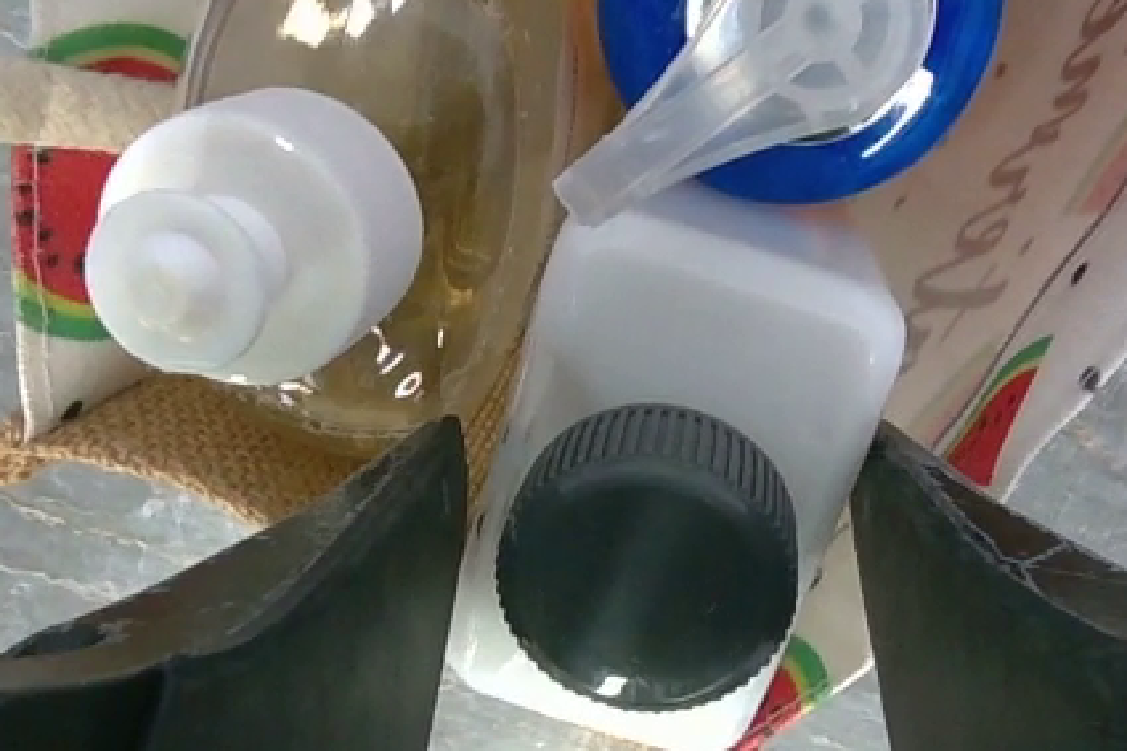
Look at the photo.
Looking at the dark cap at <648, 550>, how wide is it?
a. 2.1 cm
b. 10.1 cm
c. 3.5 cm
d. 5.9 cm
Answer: c
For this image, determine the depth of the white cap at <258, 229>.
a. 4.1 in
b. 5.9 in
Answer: a
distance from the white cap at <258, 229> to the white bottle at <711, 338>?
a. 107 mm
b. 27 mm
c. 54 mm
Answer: c
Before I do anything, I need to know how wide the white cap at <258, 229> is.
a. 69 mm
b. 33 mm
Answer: b
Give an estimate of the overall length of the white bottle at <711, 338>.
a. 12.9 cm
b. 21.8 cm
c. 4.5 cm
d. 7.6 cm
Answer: d
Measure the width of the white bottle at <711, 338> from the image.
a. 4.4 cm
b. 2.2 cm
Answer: a
